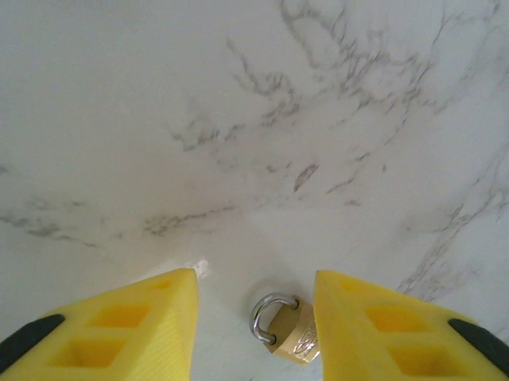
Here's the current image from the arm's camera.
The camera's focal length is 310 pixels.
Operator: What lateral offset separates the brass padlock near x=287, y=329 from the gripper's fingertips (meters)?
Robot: 0.013 meters to the right
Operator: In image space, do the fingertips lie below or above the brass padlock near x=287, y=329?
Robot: Above
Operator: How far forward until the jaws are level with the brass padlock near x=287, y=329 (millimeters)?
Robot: Around 14 millimeters
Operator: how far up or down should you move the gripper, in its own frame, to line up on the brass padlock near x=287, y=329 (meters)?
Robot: 0.040 meters down
